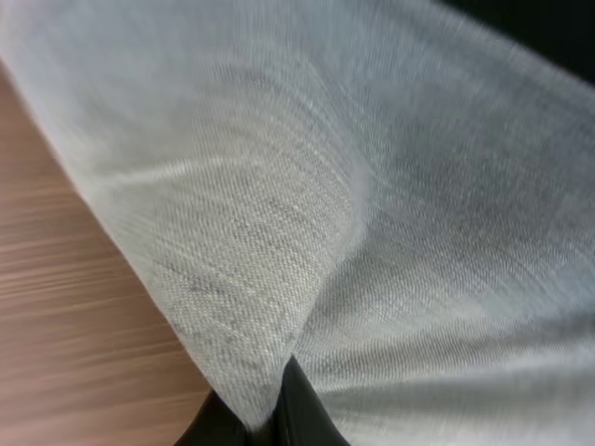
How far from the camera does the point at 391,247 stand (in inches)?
7.77

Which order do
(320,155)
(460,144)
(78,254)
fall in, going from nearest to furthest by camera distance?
(78,254) → (320,155) → (460,144)

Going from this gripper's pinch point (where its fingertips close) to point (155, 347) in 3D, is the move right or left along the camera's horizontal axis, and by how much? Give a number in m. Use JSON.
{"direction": "left", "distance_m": 0.055}

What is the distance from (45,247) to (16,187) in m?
0.026

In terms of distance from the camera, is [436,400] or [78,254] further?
[436,400]

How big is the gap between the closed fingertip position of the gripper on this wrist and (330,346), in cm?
9.9

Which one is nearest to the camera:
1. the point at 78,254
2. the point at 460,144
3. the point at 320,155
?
the point at 78,254

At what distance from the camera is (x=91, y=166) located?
16.2cm

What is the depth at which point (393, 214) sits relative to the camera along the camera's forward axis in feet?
0.649

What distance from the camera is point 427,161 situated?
20.2cm

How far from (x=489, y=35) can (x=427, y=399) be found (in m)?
0.183

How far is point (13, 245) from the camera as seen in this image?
155mm

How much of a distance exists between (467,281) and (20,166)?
21.2 centimetres

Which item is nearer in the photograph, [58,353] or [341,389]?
[58,353]

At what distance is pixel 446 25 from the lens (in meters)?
0.196

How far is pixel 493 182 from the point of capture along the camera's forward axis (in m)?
0.211

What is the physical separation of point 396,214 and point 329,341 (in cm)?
6.8

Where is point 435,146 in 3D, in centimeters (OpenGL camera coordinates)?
(6.7, 3.7, -20.3)

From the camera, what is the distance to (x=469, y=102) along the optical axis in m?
0.204

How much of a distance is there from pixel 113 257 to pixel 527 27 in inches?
8.90

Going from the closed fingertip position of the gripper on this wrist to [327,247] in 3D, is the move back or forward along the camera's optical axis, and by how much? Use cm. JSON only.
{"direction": "forward", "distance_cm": 9.3}

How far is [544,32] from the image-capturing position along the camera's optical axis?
210 millimetres

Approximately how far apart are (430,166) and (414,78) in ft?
0.141

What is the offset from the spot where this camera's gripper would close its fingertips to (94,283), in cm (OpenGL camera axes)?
(-7.8, 0.9, -6.9)

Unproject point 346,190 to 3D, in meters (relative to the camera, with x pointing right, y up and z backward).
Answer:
(0.022, 0.015, -0.190)

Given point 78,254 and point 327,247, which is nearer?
point 78,254

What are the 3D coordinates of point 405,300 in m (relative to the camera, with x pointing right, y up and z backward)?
(0.052, -0.038, -0.200)
